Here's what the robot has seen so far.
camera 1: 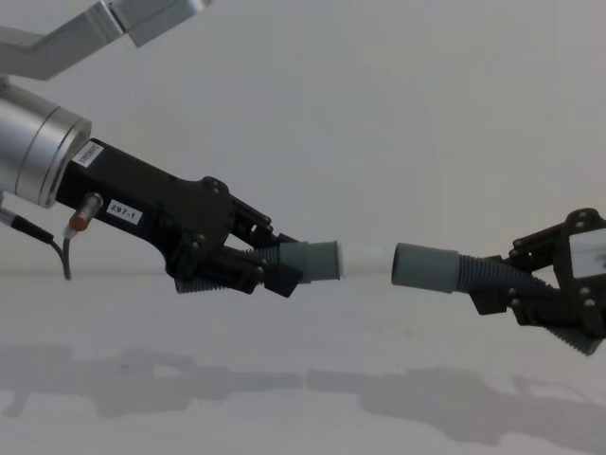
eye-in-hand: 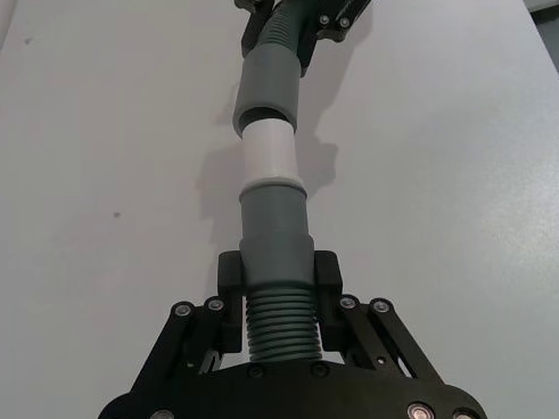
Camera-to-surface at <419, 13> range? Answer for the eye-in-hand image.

437 millimetres from the camera.

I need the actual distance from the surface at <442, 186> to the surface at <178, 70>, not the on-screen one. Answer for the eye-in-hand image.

I get 269 millimetres.

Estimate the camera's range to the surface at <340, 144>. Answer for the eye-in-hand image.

Somewhere near 348 millimetres.

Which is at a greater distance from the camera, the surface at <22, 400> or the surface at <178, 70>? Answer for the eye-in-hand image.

The surface at <178, 70> is the farther one.

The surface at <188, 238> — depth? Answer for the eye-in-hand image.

Roughly 311 millimetres from the viewpoint.

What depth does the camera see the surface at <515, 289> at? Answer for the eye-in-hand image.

The camera is 264 millimetres from the surface at <515, 289>.

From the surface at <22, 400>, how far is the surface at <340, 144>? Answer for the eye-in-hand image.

It's about 272 millimetres.

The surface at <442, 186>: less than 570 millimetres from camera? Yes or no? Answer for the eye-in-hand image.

Yes

